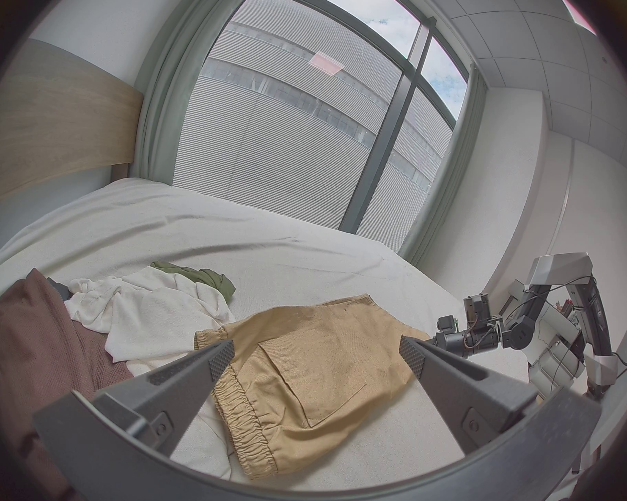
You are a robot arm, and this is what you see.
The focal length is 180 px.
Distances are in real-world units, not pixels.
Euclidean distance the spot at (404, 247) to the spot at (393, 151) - 94.8 cm
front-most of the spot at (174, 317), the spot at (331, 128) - the spot at (174, 317)
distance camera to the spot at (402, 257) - 171.4 cm
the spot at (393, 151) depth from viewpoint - 127.9 cm
